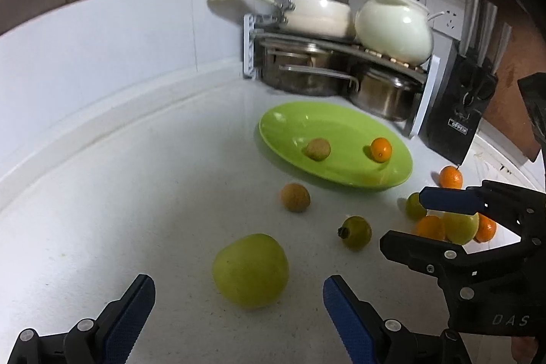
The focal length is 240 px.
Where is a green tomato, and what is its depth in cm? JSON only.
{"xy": [355, 232], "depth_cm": 17.7}
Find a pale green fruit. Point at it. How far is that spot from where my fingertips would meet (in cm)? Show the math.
Where the fingertips would meet: pixel (238, 275), depth ~ 13.1 cm
Pale green fruit: pixel (251, 268), depth ~ 13.3 cm
Ahead = object depth - fingertip depth = 13.3 - 13.1 = 0.2 cm
Right of the fingertips ~ 0.7 cm
Down from the fingertips ~ -0.3 cm
Straight-line distance = sqrt(ahead**2 + right**2 + down**2) = sqrt(0.2**2 + 0.7**2 + (-0.3)**2) = 0.8 cm
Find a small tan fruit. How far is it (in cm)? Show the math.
Location: (294, 196)
Edges: (288, 183), (302, 211)
Size in the image = sqrt((302 - 288)**2 + (211 - 183)**2) = 31 px
Actual size ~ 2.9 cm
Depth = focal length * actual size / size in the image = 240 * 2.9 / 31 = 22.5 cm
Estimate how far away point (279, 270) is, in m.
0.14
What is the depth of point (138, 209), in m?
0.23
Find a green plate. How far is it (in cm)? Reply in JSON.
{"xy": [287, 127], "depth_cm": 31.6}
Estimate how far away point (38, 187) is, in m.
0.26
